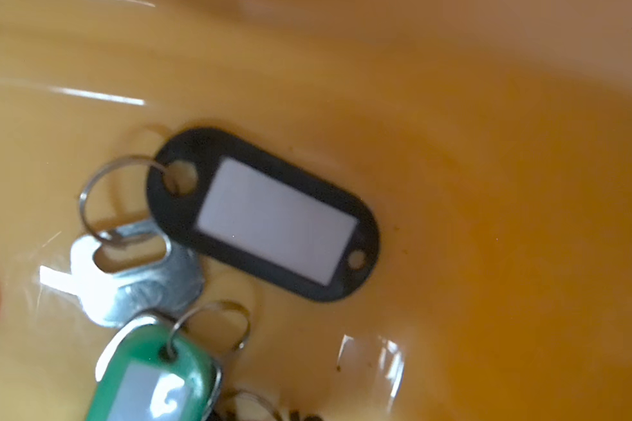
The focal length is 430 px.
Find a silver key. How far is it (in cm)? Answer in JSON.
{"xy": [162, 284], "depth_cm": 9.1}
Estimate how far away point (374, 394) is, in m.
0.102
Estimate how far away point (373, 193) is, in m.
0.089
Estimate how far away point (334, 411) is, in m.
0.102
